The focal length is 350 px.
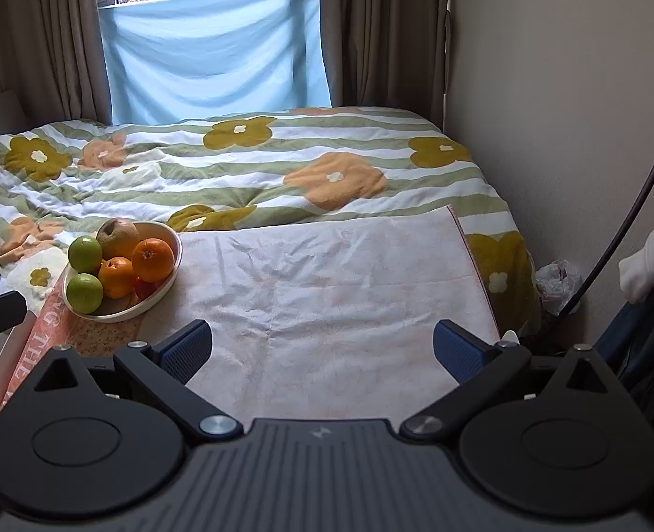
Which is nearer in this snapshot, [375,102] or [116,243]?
[116,243]

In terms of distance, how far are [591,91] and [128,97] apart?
1.946 metres

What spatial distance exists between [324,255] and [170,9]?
60.54 inches

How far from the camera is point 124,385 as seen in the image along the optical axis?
0.261 ft

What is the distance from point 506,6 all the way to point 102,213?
4.836 feet

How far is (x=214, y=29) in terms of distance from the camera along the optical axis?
130.4cm

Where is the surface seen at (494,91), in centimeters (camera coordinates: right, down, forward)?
(60.6, -61.0, 103.2)

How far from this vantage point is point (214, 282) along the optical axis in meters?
0.466

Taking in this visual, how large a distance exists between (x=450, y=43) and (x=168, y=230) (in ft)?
4.646

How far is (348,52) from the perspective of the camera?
53.83 inches

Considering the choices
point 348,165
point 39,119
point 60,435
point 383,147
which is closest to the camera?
point 60,435

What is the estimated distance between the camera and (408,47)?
131.8 cm

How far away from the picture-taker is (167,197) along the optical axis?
961mm

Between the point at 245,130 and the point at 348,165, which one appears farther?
the point at 245,130

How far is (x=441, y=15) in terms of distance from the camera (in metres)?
1.152

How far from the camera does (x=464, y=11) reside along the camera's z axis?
1.048 metres

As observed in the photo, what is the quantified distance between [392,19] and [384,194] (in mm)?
907

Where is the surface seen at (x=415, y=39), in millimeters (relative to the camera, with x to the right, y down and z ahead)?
(402, -998, 1288)

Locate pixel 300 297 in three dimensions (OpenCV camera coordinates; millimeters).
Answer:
(-34, 40, 451)

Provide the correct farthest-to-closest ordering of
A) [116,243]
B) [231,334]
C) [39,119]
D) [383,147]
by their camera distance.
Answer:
[39,119] > [383,147] > [116,243] > [231,334]

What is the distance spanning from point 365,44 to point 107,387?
1610 millimetres

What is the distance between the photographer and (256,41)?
4.536 ft

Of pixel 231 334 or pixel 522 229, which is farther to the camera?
pixel 522 229
